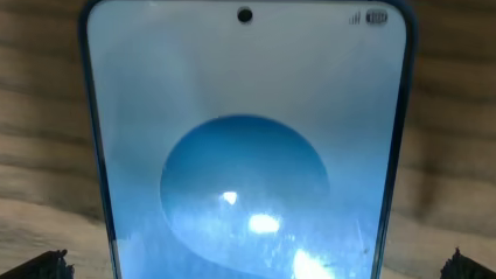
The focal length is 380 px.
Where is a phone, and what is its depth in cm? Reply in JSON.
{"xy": [249, 81], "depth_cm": 9.0}
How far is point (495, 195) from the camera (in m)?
0.108
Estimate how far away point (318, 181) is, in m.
0.098
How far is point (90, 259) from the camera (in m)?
0.117
